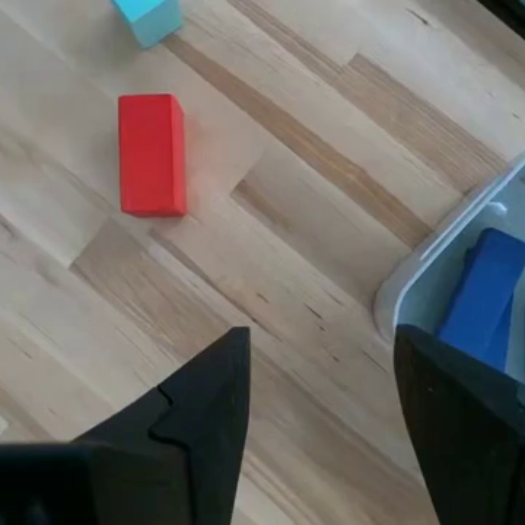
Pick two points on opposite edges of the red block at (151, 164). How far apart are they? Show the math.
Actual size ≈ 6.3 cm
Edge pixels: (149, 96), (153, 217)
Size in pixels = √((153 − 149)² + (217 − 96)²) = 121 px
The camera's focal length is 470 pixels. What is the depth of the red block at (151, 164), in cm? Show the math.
Distance from the camera = focal length × actual size ÷ size in pixels = 470 × 6.3 ÷ 121 = 24.5 cm
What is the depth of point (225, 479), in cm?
7.9
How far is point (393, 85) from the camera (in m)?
0.282
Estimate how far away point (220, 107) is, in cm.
27.8
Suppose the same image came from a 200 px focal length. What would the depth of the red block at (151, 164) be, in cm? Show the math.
Distance from the camera = focal length × actual size ÷ size in pixels = 200 × 6.3 ÷ 121 = 10.4 cm
